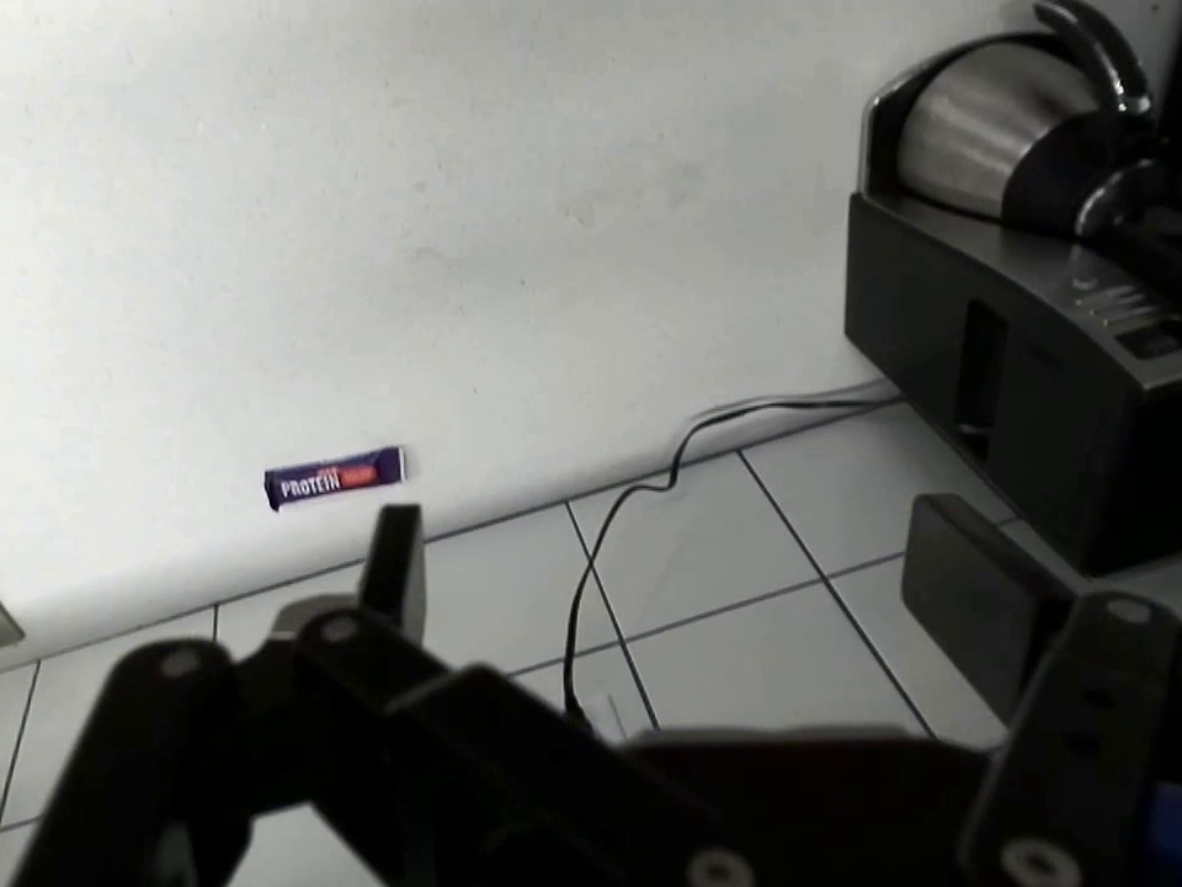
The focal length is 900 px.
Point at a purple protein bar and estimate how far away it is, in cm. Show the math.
Location: (334, 476)
Edges: (266, 491), (405, 463)
Apparent size = √((405 - 266)² + (491 - 463)²) = 142 px
Physical size ≈ 14.4 cm
Depth = focal length × physical size / apparent size = 900 × 14.4 / 142 = 91.3 cm
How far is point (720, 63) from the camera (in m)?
0.75
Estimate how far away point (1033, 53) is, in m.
0.76
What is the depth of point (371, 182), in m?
0.75
